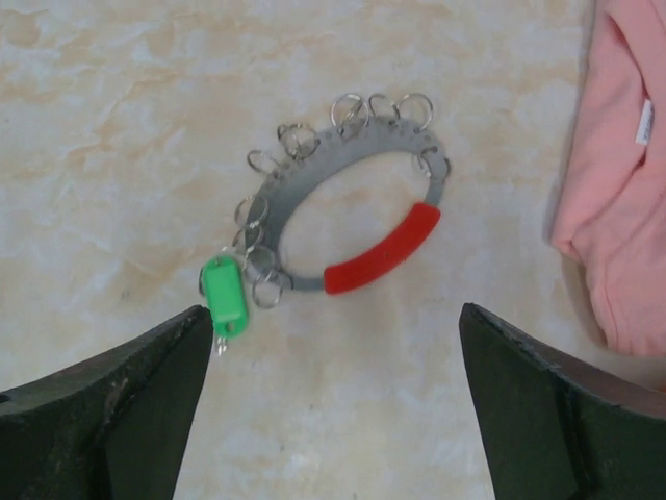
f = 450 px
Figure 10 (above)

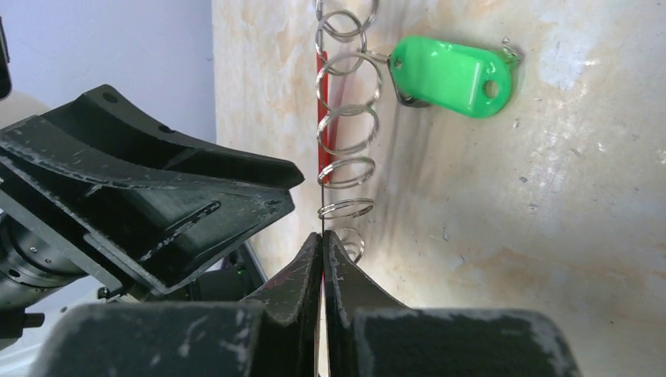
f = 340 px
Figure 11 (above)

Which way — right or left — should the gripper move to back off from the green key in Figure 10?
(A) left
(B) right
B
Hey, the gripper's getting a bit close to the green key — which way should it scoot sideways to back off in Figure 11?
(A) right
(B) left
B
